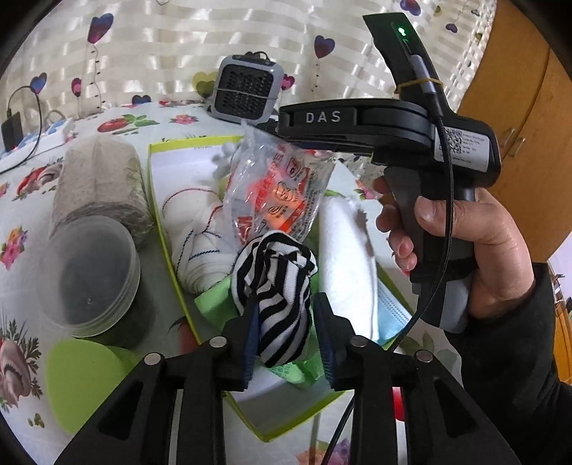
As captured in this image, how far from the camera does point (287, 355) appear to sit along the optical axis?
100 millimetres

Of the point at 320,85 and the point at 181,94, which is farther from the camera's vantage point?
the point at 320,85

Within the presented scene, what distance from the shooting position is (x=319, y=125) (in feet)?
0.326

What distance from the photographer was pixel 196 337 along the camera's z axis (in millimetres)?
104

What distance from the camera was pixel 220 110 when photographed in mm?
337

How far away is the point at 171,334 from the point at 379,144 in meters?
0.168

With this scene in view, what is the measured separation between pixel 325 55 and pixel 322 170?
0.445m

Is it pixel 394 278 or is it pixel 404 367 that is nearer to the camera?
pixel 404 367

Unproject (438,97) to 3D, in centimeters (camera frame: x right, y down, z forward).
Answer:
(7.4, -7.1, 7.0)

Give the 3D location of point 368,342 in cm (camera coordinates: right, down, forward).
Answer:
(3.2, 3.9, 7.5)

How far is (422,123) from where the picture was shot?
7.3cm

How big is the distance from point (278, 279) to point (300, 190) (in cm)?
6.8

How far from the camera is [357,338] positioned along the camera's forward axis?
0.256 ft

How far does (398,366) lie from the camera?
6.5cm

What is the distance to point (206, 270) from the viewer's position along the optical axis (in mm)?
120

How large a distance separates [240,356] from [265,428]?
0.264ft

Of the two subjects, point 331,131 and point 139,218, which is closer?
point 331,131

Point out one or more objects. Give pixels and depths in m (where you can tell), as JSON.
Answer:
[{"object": "blue mask", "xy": [391, 315], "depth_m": 0.144}, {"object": "green disc", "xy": [82, 383]}, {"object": "beige roll", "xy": [97, 186]}, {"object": "clear jar", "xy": [89, 275]}, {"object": "black-and-white striped sock", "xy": [275, 286], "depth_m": 0.106}]
